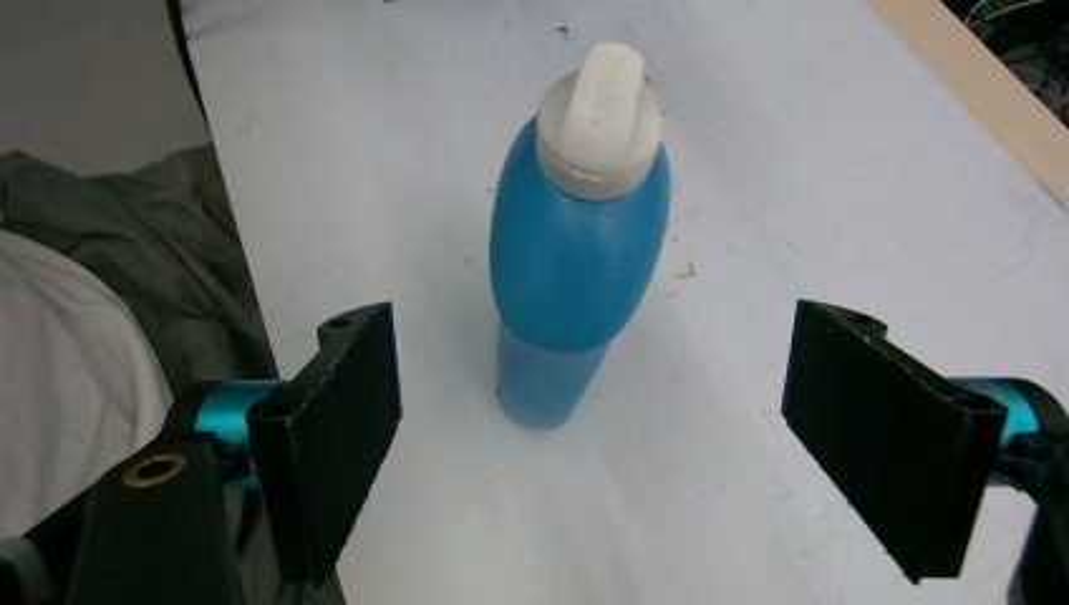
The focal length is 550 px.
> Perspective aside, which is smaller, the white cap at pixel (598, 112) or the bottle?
the white cap
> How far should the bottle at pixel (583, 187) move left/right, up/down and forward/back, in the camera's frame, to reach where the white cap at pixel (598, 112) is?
0.003 metres to the right, 0.016 metres up, 0.010 metres back
